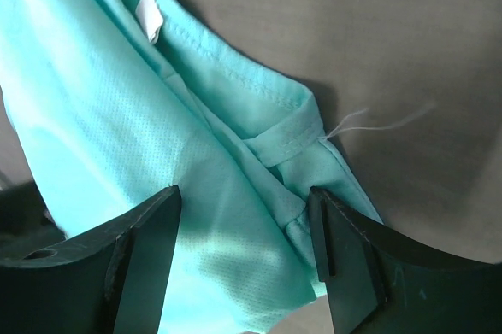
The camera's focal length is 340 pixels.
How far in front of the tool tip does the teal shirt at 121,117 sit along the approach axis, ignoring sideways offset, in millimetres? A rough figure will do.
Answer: 26 mm
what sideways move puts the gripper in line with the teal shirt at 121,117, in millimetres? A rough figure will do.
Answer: 55 mm left
